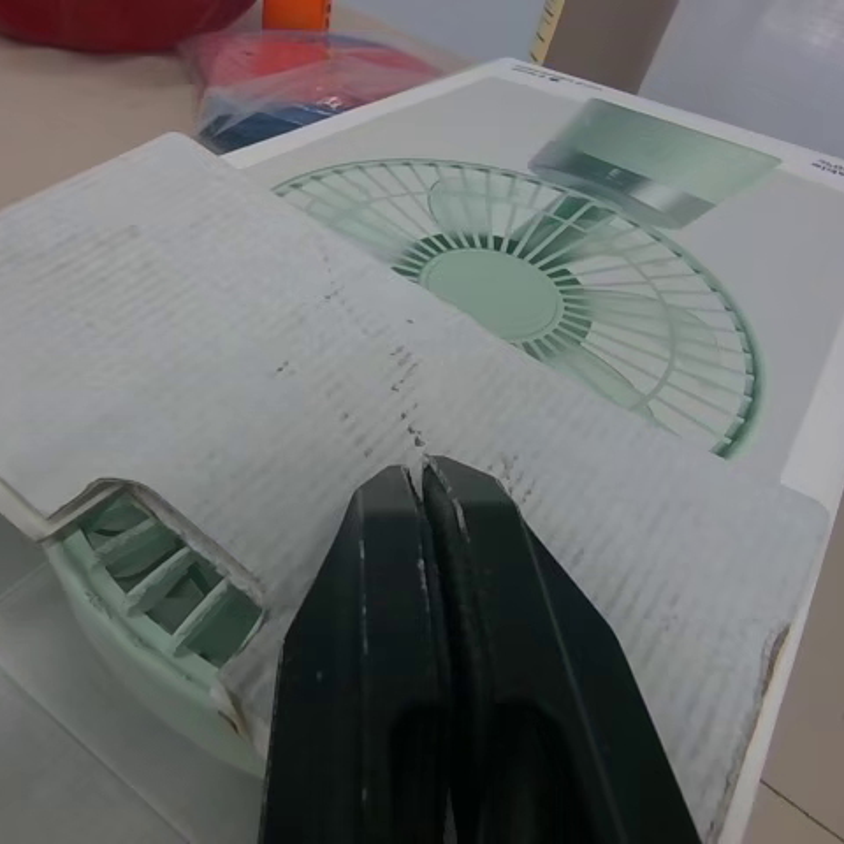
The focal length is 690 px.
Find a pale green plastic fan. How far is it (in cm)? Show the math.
Position in the image: (563, 276)
Endpoints: (365, 161), (758, 388)
Apparent size = √((758 - 365)² + (388 - 161)²) = 454 px
Real size ≈ 10.3 cm
Distance from the camera = focal length · real size / apparent size = 690 · 10.3 / 454 = 15.7 cm
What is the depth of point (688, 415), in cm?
12.1
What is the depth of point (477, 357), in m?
0.124
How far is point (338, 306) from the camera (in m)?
0.128
